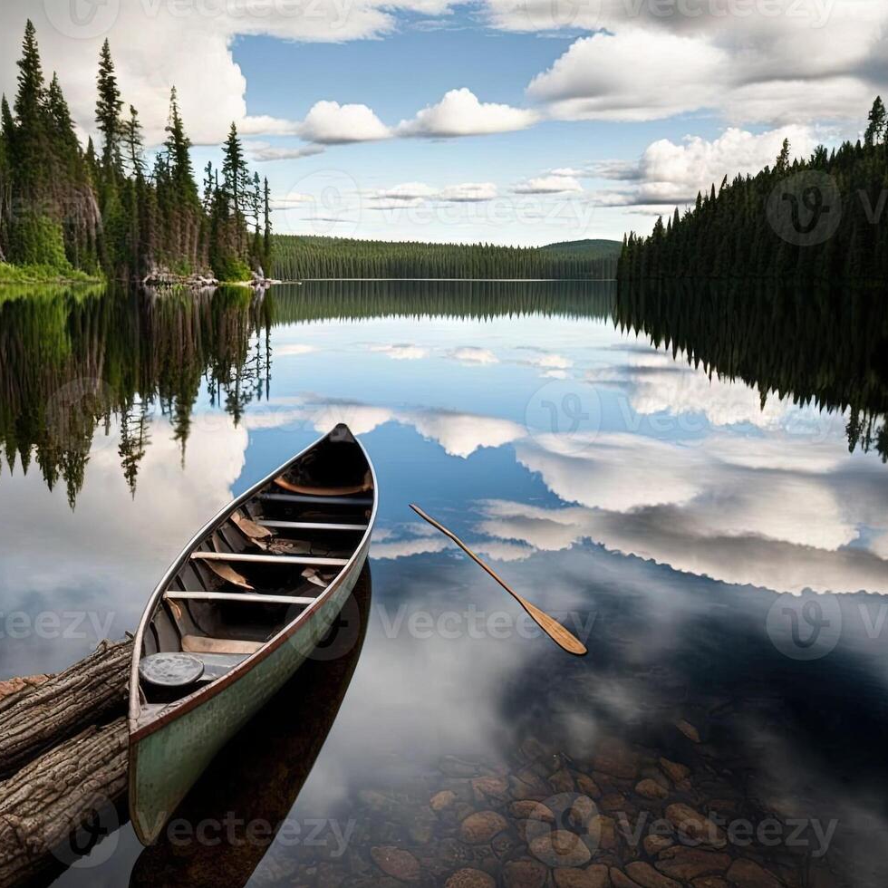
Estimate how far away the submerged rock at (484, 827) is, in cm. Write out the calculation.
Endpoints: (460, 827), (507, 827)
Real size ≈ 35.6 cm
Size in the image = 507 - 460 = 47 px
Focal length ≈ 750 px
Distance from the camera = focal length × real size / size in the image = 750 × 35.6 / 47 = 568.1 cm
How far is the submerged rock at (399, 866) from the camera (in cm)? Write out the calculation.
Endpoints: (371, 854), (421, 870)
Real size ≈ 37.6 cm
Size in the image = √((421 - 371)² + (870 - 854)²) = 52 px
Distance from the camera = focal length × real size / size in the image = 750 × 37.6 / 52 = 542.3 cm
